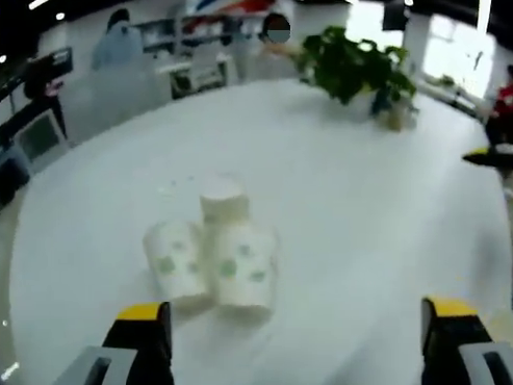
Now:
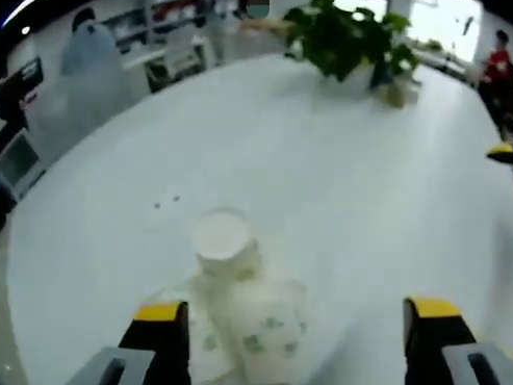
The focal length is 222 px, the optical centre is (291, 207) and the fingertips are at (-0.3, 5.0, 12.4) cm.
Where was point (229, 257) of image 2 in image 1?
[225, 201]
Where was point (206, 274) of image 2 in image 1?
[207, 222]
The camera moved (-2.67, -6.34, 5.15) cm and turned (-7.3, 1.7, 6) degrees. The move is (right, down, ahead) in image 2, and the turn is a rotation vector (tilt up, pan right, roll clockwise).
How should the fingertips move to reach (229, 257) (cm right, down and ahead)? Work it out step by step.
In image 1: (225, 201)
Lens distortion: small
Corrected for the turn = (225, 201) rotated by (7.3, -1.7, -6) degrees = (215, 180)
Disparity in y = 180 - 257 = -77 px
Pixels from centre = 180 - 207 = -27 px
Depth = (focal length * move down - pixels from centre * move ahead) / disparity = (222 * (-6.34) - (-27) * 5.15) / (-77) = (-1407.48 - (-139.05)) / (-77) = -1268.43 / (-77) = 16.5 cm
Right of the camera ~ -4.8 cm
Down from the camera ~ 3.9 cm
From the fingertips = (right, down, depth) - fingertips = (-4.8, 3.9, 16.5) - (-0.3, 5.0, 12.4) = (-4.5, -1.1, 4.1) cm
Would closing now pinch that exact spot? no
